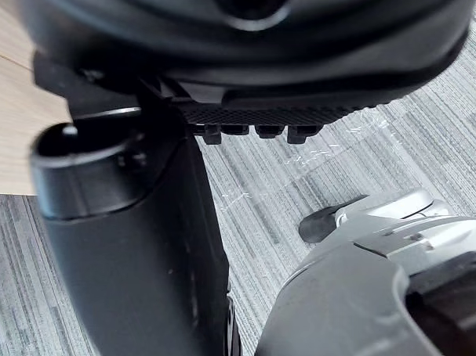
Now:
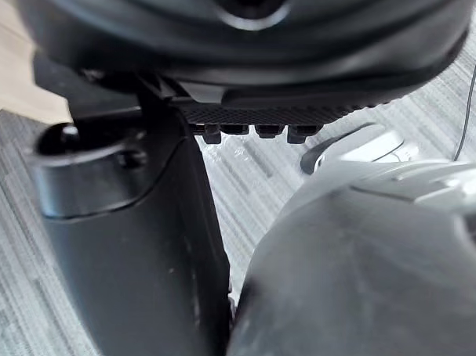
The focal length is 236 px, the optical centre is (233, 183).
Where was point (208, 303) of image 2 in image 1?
on the gripper
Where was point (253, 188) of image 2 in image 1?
[259, 252]
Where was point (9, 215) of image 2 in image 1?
[37, 243]
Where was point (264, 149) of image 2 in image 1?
[273, 215]
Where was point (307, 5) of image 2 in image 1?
on the gripper
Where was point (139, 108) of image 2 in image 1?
on the gripper
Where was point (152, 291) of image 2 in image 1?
on the gripper
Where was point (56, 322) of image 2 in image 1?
[69, 350]
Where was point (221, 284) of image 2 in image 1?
on the gripper
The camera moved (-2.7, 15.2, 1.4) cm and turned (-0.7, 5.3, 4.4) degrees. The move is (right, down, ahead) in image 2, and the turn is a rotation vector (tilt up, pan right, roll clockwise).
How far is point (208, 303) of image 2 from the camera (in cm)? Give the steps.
Same point in image 1: it moves with the camera, so can't triangulate
Depth ~ 6.1 cm
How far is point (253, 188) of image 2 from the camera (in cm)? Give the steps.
Same point in image 1: (259, 252)
Lens distortion: small
With the camera's turn undone = (259, 252) rotated by (0.7, -5.3, -4.4) degrees = (242, 247)
Parallax in y = 247 - 188 = 59 px
Pixels from centre = 247 - 183 = 64 px
Depth = (focal length * move down - pixels from centre * move ahead) / parallax = (236 * 15.2 - 64 * 1.4) / 59 = (3587.2 - 89.6) / 59 = 3497.6 / 59 = 59.3 cm
